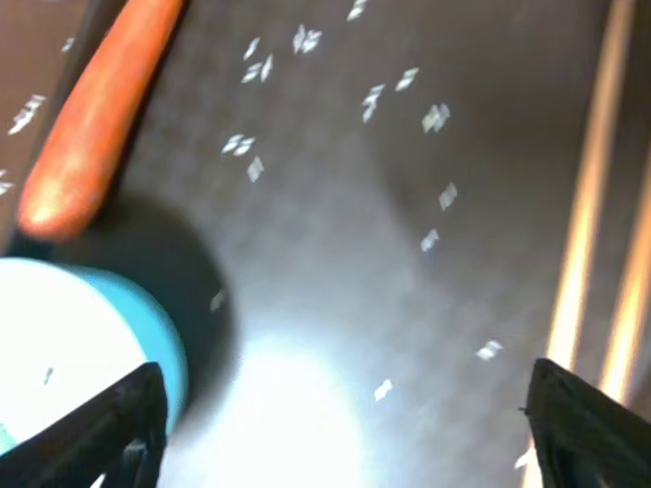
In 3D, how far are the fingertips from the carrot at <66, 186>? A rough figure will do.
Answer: 17 cm from the fingertips.
